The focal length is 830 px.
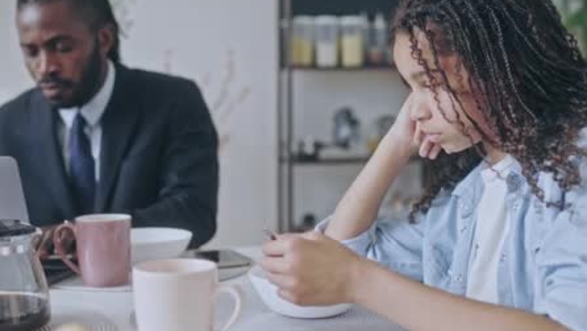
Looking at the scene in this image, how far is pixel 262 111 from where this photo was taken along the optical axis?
3.39 metres

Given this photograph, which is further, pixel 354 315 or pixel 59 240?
pixel 59 240

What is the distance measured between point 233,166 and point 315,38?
2.02ft

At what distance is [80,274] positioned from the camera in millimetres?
1106

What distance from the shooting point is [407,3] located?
1.01 meters

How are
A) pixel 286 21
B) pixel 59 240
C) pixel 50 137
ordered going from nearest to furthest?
pixel 59 240
pixel 50 137
pixel 286 21

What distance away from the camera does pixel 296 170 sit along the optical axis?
3.45 meters

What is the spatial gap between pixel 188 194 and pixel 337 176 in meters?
1.76

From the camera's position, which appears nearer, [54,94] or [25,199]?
[25,199]

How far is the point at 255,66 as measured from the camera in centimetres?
336

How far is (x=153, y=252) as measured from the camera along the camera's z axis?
3.86 feet

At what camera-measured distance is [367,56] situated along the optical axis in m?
3.32

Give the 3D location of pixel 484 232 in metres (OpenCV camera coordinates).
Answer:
(0.24, 0.09, 1.06)

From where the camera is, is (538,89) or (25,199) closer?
(538,89)

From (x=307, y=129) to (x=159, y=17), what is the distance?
75 cm

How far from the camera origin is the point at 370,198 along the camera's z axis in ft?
3.73

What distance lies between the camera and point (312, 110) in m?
3.44

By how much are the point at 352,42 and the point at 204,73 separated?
1.97 feet

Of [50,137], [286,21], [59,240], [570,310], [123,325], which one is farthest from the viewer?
[286,21]

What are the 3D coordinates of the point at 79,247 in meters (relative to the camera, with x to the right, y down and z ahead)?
(-0.28, 0.11, 1.08)

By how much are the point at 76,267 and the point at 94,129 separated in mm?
727

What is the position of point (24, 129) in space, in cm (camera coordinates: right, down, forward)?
(-58, -8, 178)

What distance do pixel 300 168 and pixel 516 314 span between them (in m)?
2.70
